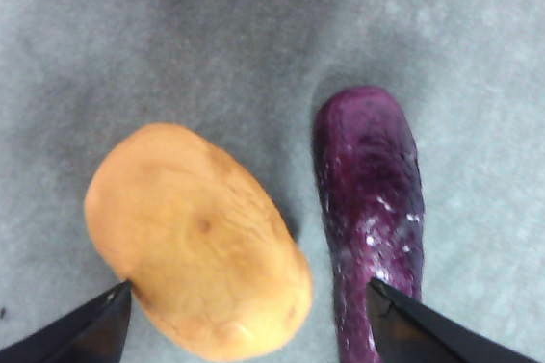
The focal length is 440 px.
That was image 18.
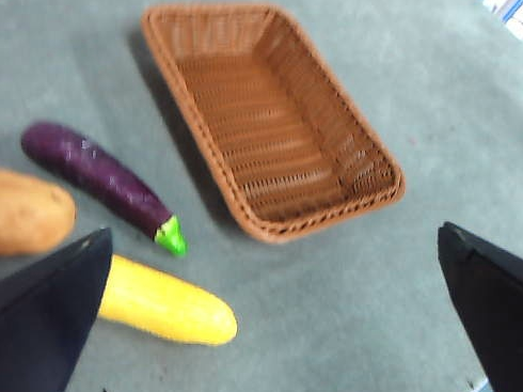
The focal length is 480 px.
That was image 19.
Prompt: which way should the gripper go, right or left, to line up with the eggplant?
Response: Left.

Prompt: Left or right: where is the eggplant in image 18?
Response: Right.

